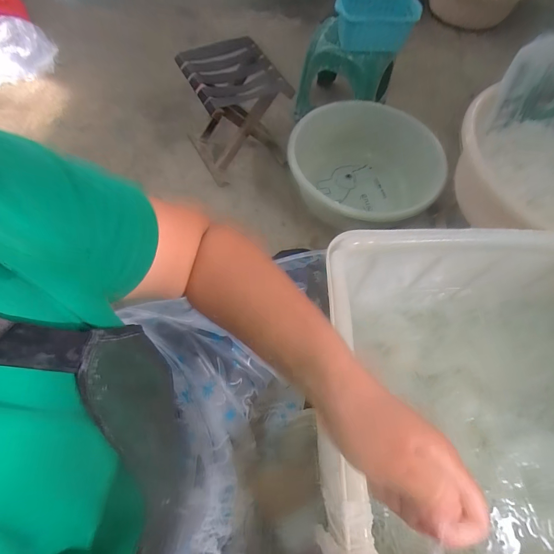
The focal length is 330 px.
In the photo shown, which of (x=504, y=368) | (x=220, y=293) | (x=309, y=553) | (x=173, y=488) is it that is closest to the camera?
(x=220, y=293)

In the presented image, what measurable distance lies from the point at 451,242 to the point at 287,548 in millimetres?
692

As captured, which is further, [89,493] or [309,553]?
[309,553]

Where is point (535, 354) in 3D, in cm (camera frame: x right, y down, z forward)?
(49.3, 14.7, 63.8)

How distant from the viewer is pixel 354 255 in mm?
533

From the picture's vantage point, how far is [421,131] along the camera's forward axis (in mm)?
1144

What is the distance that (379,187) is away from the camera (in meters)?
1.176

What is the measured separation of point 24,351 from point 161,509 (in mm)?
205

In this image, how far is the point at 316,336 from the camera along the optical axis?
245 millimetres

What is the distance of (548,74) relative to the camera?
0.752m

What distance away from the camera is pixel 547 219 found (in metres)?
0.689

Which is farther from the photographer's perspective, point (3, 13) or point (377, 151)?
point (3, 13)

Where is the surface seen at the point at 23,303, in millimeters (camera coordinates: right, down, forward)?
(-140, 15, 184)

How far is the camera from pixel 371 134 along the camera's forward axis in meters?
1.159

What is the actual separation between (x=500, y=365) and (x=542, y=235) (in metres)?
0.247

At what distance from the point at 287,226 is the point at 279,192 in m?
0.119

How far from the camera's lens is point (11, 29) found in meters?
1.730

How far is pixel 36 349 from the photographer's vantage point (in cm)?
17.7

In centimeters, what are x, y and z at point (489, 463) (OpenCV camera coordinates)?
(34.5, 30.3, 54.2)

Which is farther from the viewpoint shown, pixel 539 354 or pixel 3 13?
pixel 3 13

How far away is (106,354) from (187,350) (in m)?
0.269

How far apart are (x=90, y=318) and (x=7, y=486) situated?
0.095 meters

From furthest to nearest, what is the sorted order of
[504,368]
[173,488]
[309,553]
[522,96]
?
[522,96] > [309,553] > [504,368] > [173,488]
